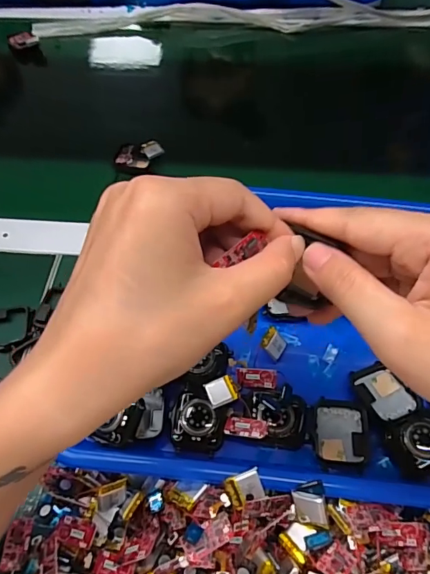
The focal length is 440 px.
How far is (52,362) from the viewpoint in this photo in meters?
0.16

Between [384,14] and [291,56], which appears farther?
[291,56]

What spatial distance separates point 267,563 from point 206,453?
0.241 feet

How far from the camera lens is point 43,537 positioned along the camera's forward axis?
0.874 ft

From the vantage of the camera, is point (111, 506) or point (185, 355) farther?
point (111, 506)

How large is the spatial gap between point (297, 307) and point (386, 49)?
3.868 ft

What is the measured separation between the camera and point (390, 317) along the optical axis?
0.550 feet

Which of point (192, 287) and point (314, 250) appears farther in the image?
point (314, 250)

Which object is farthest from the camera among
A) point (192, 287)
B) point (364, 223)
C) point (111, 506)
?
point (111, 506)

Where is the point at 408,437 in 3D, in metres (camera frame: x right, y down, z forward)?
(0.128, 0.099, 0.292)

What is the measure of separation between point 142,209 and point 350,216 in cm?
9.0

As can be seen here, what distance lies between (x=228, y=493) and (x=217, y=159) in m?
0.97

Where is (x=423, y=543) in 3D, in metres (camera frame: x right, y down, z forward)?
(0.121, 0.149, 0.256)

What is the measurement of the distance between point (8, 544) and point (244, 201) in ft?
0.82

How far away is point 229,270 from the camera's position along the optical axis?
169mm

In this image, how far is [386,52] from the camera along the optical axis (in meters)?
1.15

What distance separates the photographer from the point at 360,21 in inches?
24.65

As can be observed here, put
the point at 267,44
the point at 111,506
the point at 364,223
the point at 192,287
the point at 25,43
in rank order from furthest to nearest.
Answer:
the point at 267,44 > the point at 25,43 > the point at 111,506 > the point at 364,223 > the point at 192,287

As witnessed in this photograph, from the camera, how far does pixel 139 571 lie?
0.824 ft

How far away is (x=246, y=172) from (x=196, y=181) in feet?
3.19

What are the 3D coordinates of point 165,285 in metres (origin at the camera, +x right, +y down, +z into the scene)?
(-0.017, -0.001, 0.153)

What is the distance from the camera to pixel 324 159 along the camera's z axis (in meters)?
1.30

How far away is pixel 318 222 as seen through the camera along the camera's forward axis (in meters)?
0.20
